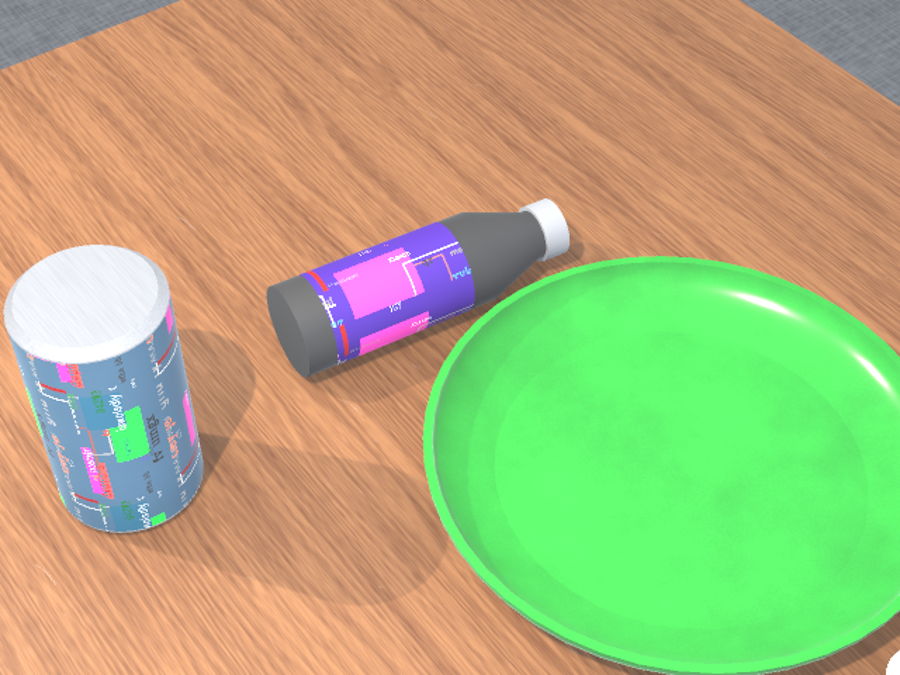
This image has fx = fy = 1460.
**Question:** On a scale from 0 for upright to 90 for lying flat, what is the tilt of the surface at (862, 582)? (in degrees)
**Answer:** 68

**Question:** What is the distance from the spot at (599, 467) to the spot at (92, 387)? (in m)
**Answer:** 0.237

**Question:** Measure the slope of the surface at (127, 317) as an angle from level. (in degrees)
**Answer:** 0

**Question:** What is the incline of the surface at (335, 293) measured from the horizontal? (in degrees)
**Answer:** 19

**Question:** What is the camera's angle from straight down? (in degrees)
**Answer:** 43

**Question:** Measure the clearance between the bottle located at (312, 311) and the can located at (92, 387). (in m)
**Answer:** 0.061

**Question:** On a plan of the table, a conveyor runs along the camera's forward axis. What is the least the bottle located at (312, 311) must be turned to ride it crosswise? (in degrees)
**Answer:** 30

